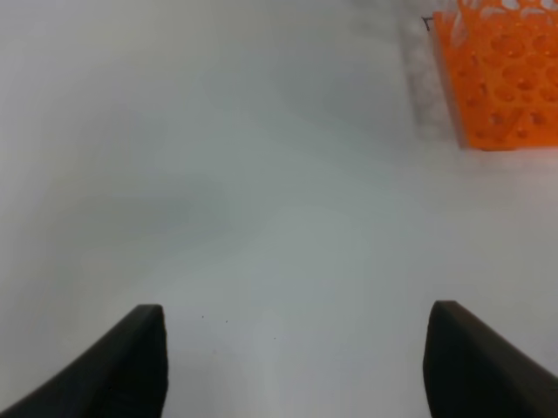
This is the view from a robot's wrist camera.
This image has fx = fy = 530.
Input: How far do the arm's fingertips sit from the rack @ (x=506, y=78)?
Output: about 0.371 metres
